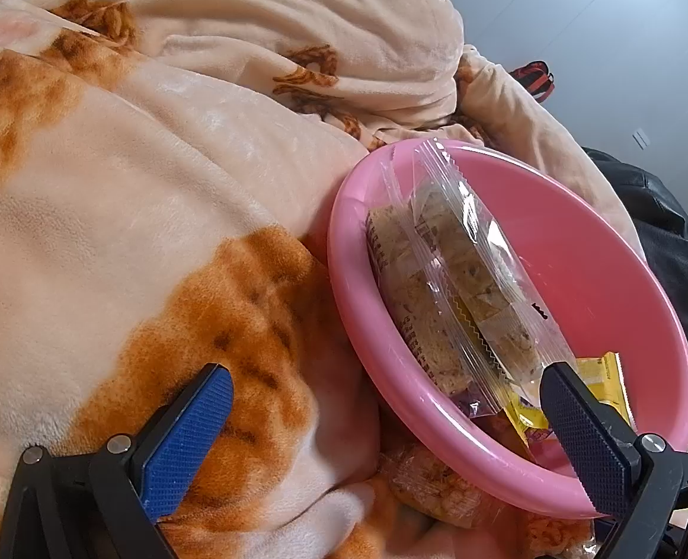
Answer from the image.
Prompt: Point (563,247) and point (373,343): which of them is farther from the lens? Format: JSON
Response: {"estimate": "point (563,247)"}

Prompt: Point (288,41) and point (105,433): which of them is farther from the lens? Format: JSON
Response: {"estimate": "point (288,41)"}

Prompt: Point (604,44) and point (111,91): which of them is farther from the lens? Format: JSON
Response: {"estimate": "point (604,44)"}

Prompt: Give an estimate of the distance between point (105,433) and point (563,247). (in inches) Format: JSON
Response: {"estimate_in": 15.4}

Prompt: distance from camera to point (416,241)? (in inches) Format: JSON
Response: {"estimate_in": 6.2}

